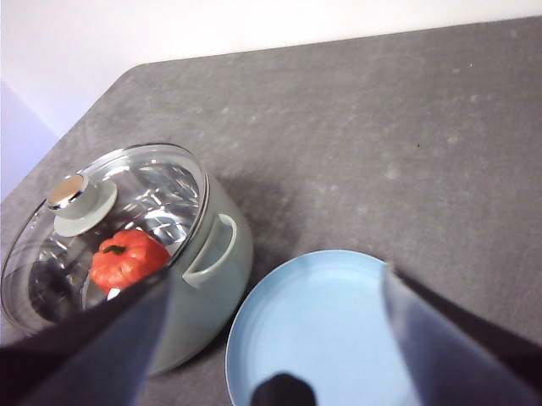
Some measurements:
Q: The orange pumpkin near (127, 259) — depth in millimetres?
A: About 399 mm.
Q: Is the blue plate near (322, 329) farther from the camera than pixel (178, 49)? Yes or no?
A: No.
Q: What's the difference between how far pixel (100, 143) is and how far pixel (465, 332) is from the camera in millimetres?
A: About 721 mm.
